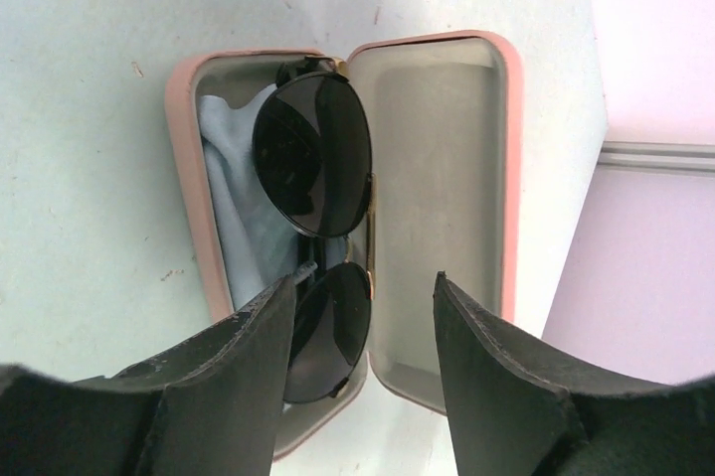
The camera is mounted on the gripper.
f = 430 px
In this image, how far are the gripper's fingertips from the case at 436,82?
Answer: 3.0 in.
